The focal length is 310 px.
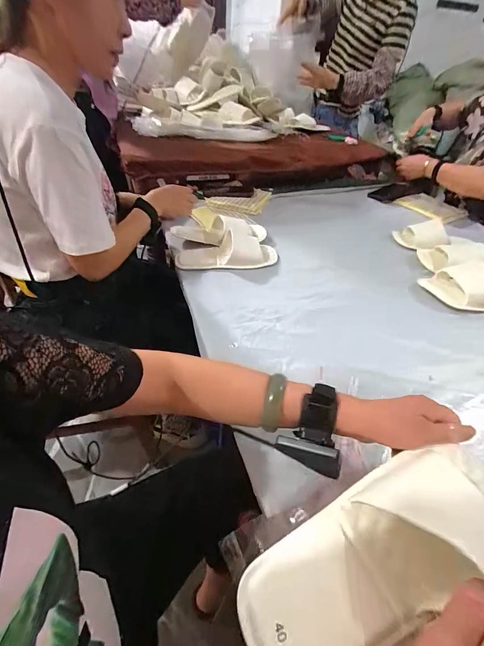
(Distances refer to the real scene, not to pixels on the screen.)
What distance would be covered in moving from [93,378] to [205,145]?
112.9 centimetres

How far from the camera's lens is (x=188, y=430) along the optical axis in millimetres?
1106

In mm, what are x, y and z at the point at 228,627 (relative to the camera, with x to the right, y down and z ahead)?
(-33, 767, 784)

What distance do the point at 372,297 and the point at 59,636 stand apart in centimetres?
65.7

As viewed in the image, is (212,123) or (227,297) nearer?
(227,297)

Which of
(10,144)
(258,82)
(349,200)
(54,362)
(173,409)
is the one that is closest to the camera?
(54,362)

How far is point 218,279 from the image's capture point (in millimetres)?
695

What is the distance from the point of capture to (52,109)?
1.533ft

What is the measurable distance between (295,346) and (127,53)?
1726 millimetres

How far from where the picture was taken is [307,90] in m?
1.402

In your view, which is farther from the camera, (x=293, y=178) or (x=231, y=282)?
(x=293, y=178)

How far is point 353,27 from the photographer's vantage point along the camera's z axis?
1.304m

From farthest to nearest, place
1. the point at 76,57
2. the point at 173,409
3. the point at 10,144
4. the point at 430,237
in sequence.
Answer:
the point at 430,237 > the point at 76,57 > the point at 10,144 > the point at 173,409

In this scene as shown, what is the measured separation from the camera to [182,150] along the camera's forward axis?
1129mm

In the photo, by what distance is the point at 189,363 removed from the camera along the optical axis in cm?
35.7

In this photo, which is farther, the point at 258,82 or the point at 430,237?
the point at 258,82

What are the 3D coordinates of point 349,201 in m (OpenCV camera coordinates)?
(0.381, -0.428, 1.100)

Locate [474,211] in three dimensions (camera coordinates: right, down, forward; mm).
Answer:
(841, -402, 1127)

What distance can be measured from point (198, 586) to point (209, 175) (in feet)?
3.983

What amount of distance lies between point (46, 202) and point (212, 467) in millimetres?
541

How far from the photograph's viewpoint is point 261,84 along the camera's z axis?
1.430 m

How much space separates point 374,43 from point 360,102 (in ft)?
0.730

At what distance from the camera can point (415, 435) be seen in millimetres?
318
